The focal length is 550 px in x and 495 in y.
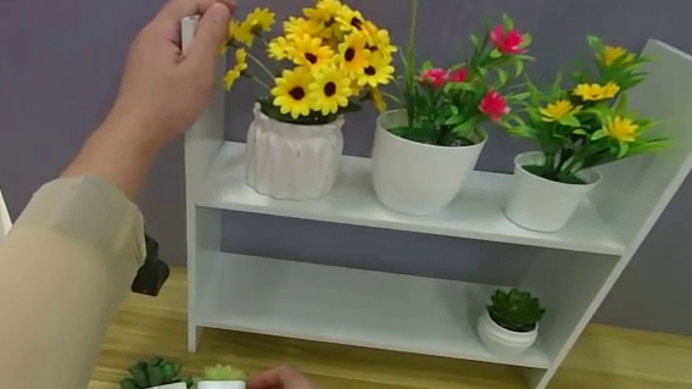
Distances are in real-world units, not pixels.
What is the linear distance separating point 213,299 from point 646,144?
0.47 m

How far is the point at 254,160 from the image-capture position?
51.4 centimetres

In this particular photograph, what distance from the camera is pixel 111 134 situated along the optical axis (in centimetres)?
38.6

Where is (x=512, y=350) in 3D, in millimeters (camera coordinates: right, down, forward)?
(180, 187, 600)

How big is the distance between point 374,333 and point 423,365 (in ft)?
0.24

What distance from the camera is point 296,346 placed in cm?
64.1

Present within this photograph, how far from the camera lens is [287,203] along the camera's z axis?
52.2 cm

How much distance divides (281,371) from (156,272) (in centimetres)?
19.1

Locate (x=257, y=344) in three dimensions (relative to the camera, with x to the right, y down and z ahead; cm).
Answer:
(-10.5, 19.7, 63.2)

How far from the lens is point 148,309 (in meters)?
0.67

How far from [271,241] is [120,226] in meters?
0.34

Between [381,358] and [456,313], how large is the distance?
0.364 feet

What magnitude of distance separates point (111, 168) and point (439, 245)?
1.339 ft

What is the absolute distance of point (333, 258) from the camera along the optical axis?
2.270 ft

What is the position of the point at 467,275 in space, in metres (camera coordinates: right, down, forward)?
(0.150, 0.112, 0.697)

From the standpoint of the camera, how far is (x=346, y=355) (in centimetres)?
63.8

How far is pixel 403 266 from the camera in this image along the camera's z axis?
0.69 m

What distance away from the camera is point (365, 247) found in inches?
26.38
